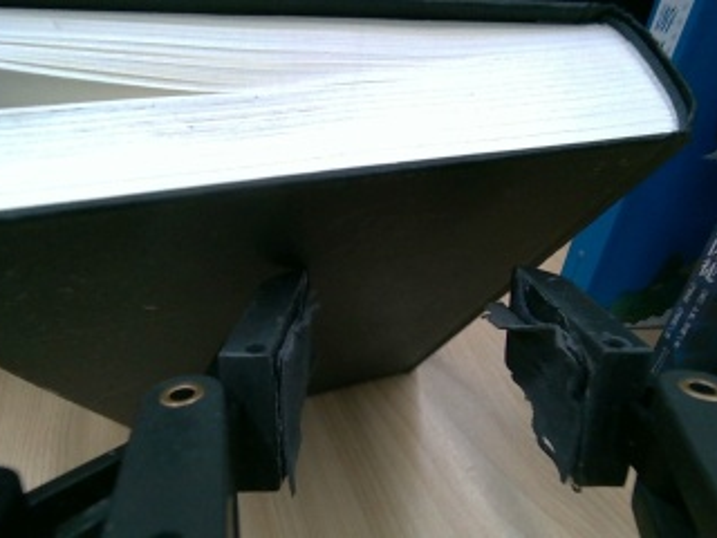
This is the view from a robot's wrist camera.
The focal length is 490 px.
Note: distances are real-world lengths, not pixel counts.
What's the length of the vector from the spot at pixel <572, 216> to the spot at pixel <137, 498>?
125 mm
How far off is the spot at pixel <422, 290> from the spot at pixel <695, 75>?
171 mm
how much deeper in the frame is the spot at pixel <422, 290> than the spot at pixel <137, 498>
111 mm
the depth at the spot at pixel <637, 57>?
117 mm
Estimate the distance between the camera and the spot at pixel <695, 75>.
215 mm
Is the gap between the camera and the spot at pixel <364, 122> smaller than 100 mm? Return a boolean.
true
Distance between the spot at pixel <364, 122> and the spot at pixel <637, 57> please
80 mm
Looking at this photo, what's the depth of the spot at pixel <572, 216>?
136 mm
